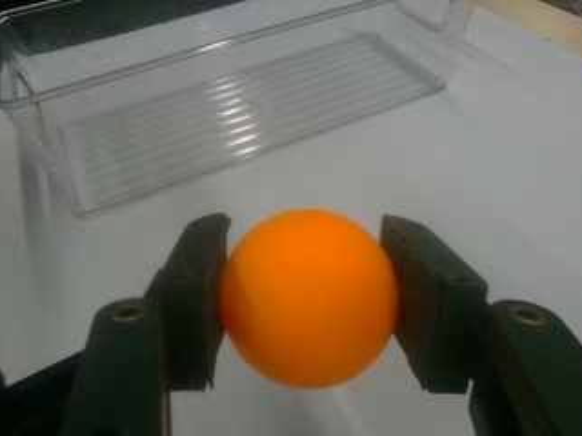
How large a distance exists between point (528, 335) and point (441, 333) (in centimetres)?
1.3

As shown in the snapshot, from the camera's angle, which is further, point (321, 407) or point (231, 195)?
point (231, 195)

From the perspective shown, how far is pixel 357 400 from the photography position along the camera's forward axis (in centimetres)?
14.9

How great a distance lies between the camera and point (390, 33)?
8.51 inches

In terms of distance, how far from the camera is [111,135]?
189 mm

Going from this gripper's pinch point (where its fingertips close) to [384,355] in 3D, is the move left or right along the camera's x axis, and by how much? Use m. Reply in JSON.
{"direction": "right", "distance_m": 0.036}

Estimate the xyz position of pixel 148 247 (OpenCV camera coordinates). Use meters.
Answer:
(-0.071, 0.015, 0.193)

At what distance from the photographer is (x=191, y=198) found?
0.701 ft

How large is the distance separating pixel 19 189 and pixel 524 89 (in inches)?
12.83

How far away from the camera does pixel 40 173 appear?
228 mm

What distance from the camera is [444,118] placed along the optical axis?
9.99 inches

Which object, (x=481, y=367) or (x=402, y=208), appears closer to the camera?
(x=481, y=367)

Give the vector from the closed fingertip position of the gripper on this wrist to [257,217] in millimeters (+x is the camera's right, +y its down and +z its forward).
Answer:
(-20, -7, 93)

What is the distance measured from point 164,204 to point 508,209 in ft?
0.587

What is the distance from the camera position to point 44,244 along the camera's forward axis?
0.639 ft

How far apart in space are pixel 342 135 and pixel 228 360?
0.150 metres

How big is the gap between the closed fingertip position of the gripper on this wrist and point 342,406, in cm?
7.5

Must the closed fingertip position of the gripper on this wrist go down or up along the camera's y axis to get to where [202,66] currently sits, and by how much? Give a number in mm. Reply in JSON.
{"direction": "up", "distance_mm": 76}

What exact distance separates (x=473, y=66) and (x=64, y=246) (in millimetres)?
292

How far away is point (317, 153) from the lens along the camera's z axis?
0.235 meters

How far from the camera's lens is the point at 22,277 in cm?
18.3

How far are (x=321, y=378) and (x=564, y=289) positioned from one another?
0.509 ft

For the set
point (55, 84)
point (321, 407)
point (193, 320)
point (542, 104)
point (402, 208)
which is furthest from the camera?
point (542, 104)

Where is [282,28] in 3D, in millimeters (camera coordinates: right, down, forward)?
(-4, -89, 184)

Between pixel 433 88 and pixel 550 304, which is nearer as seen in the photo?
pixel 550 304

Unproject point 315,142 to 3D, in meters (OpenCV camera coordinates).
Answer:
(0.014, -0.046, 0.241)

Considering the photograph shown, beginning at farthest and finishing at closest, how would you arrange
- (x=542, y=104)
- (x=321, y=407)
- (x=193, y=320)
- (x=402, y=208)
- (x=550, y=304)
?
(x=542, y=104)
(x=402, y=208)
(x=550, y=304)
(x=321, y=407)
(x=193, y=320)
